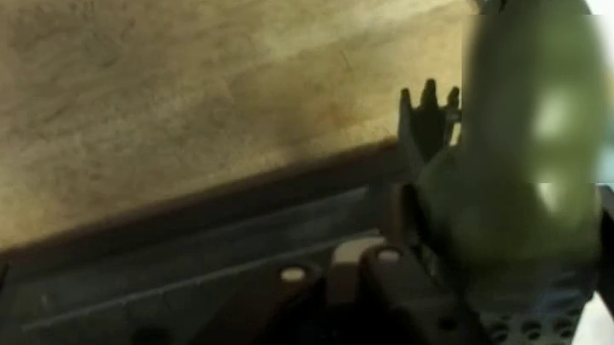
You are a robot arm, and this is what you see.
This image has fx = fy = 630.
Depth estimate for the point at x=239, y=57, please.
1) 0.43 meters
2) 0.28 meters
Answer: 1)
Give the 3D distance separating the point at x=222, y=264 and the point at x=239, y=57.
1) 0.29 meters
2) 0.14 meters
3) 0.06 meters
Answer: 2)
Distance of the point at x=222, y=264 from the lens?
1) 0.39 meters
2) 0.56 meters
Answer: 1)
From this vantage point, how far off is the point at x=426, y=193?
1) 0.15 meters
2) 0.26 meters
Answer: 1)
